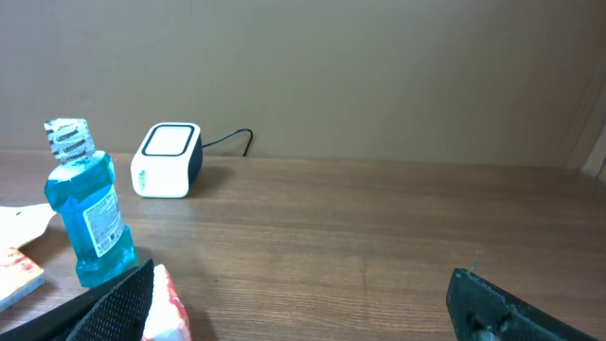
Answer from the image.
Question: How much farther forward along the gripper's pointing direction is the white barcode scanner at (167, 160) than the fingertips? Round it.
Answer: I'd say 36 cm.

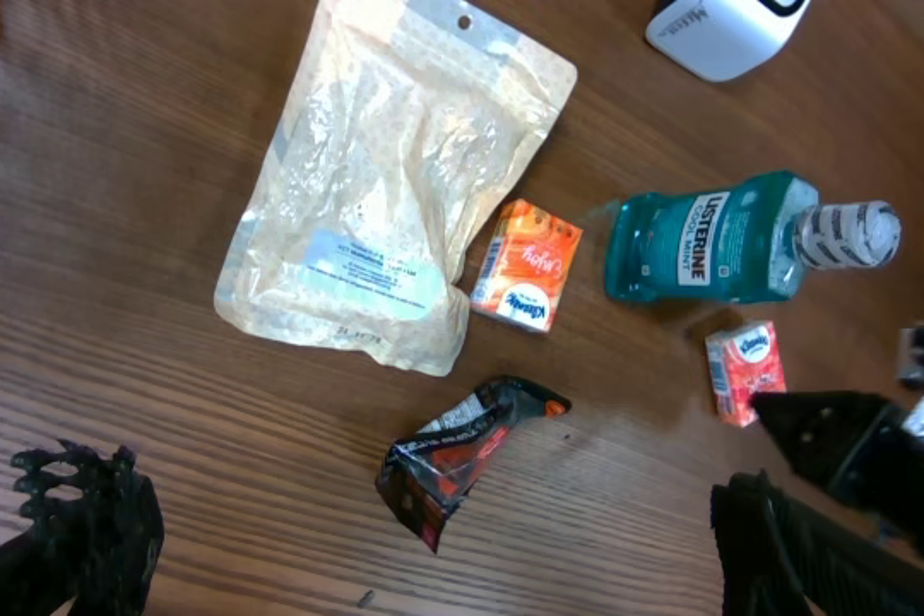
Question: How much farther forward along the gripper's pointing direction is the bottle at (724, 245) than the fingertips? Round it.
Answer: I'd say 23 cm.

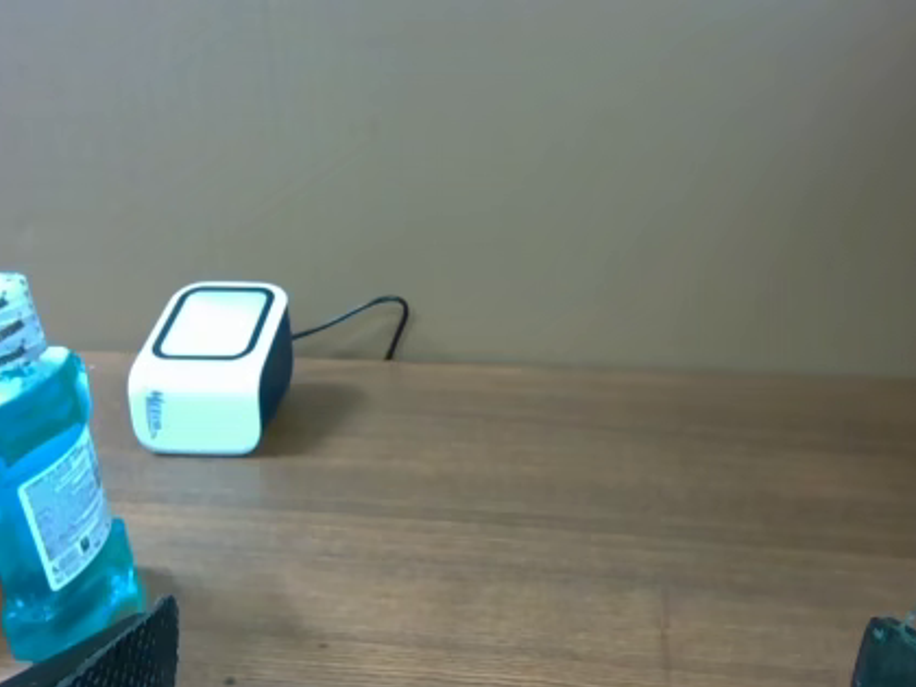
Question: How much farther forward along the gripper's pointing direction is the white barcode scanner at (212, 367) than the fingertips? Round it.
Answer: I'd say 36 cm.

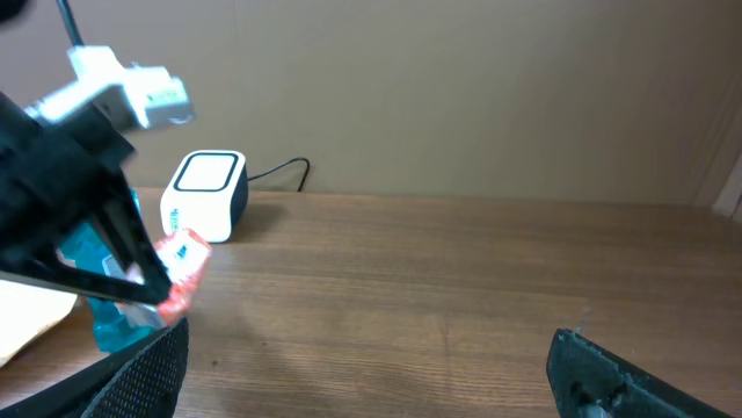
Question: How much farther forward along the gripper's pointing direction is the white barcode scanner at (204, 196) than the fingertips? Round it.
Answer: I'd say 36 cm.

